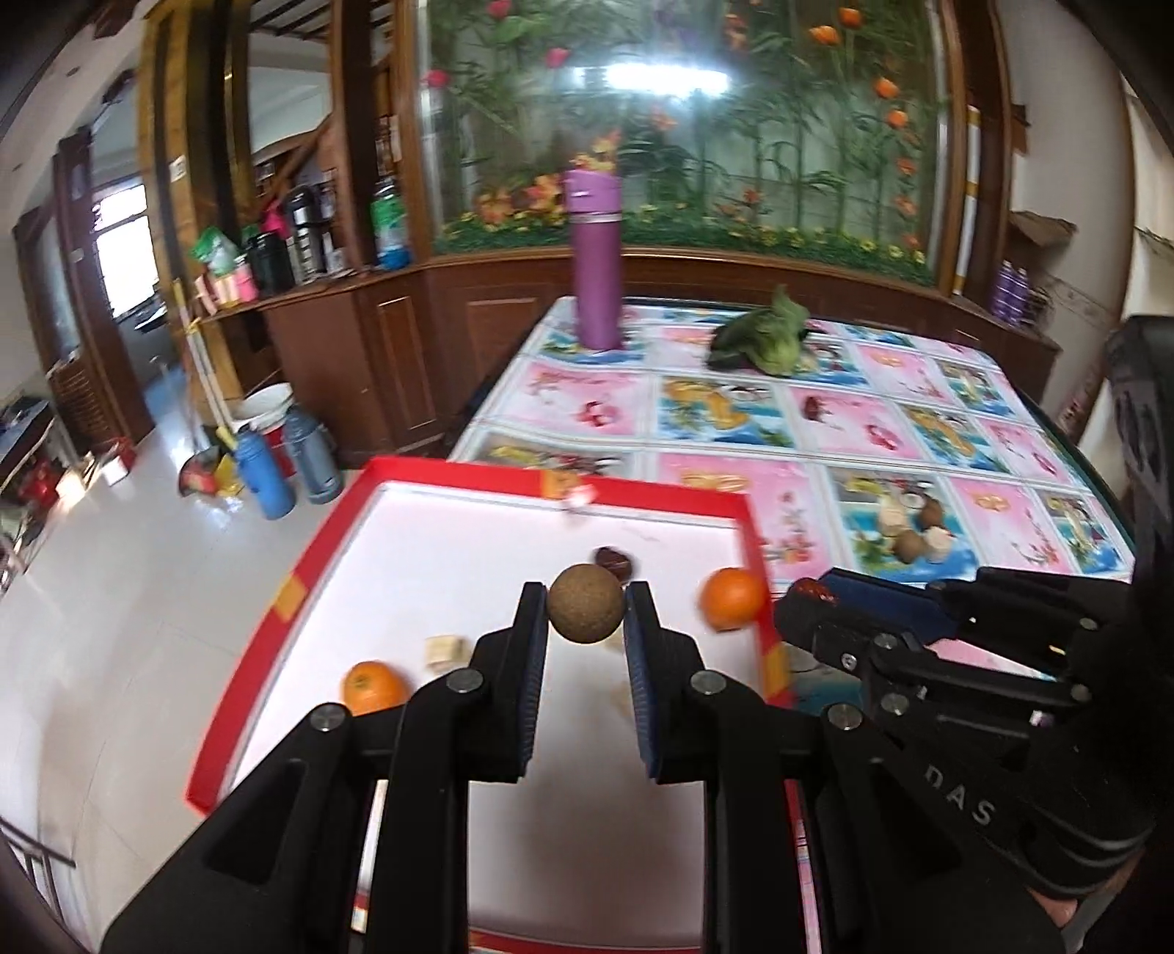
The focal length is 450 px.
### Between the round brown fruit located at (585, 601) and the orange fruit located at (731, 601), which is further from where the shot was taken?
The orange fruit is further.

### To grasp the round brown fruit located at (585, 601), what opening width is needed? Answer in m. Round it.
Roughly 0.02m.

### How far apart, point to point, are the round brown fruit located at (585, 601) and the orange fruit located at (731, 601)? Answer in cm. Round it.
They're about 13cm apart.

